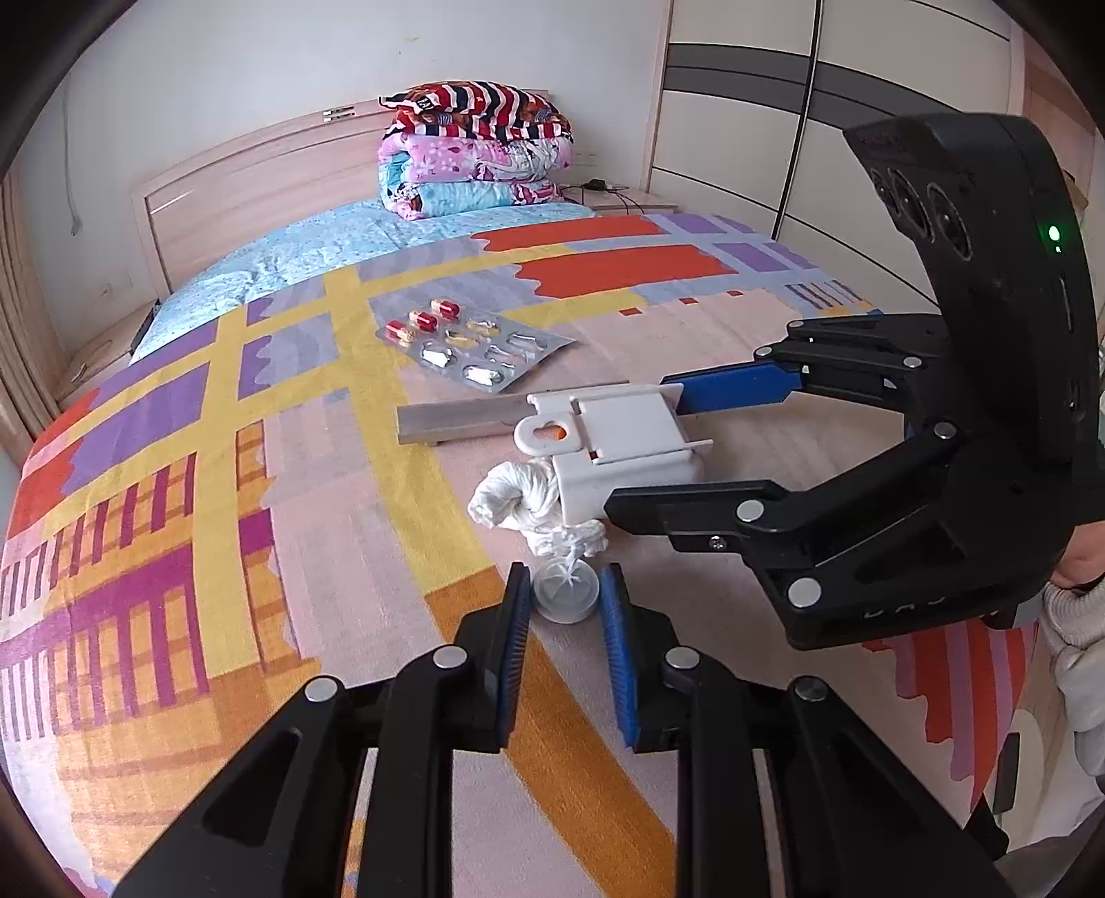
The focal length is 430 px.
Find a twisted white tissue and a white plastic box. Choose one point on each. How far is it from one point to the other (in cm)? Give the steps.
Twisted white tissue: at (515, 498), depth ≈ 12.9 cm
White plastic box: at (622, 450), depth ≈ 13.7 cm
Offset in the image plane ≈ 3.7 cm
Depth offset = 13.7 − 12.9 = 0.8 cm
Straight-line distance = √(offset in the image plane² + depth offset²) = √(3.7² + 0.8²) = 3.8 cm
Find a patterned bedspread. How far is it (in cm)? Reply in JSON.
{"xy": [208, 484], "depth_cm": 13.9}
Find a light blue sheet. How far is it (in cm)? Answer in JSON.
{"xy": [332, 242], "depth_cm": 103.0}
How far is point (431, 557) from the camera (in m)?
0.133
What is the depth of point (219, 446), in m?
0.152
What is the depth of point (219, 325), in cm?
21.6
